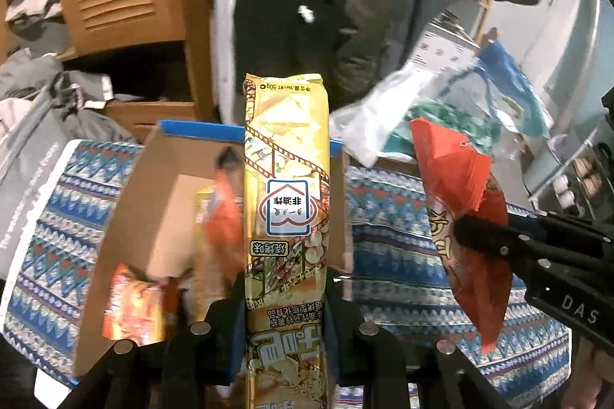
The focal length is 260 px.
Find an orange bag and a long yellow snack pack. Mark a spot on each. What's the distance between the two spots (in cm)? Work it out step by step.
Orange bag: pixel (459, 183), depth ≈ 12.9 cm
Long yellow snack pack: pixel (287, 112), depth ≈ 11.6 cm
Difference across the image ≈ 10.8 cm
Depth difference = 12.9 - 11.6 = 1.3 cm
Total distance = √(difference across the image² + depth difference²) = √(10.8² + 1.3²) = 10.9 cm
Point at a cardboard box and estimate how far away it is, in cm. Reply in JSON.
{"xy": [150, 231], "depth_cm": 30.6}
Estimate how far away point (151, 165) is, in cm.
28.4
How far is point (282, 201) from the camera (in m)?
0.10
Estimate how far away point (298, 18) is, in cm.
40.9
